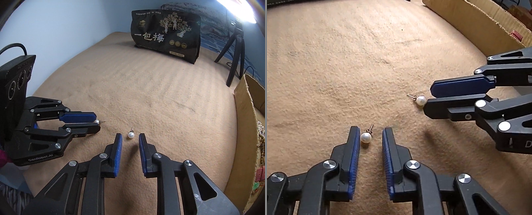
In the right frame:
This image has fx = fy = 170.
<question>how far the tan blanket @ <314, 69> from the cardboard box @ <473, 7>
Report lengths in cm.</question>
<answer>24.9 cm</answer>
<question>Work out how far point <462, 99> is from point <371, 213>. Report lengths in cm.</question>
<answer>10.4 cm</answer>
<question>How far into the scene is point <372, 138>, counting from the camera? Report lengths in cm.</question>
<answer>13.3 cm</answer>
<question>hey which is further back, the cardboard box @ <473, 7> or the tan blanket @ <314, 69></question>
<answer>the cardboard box</answer>
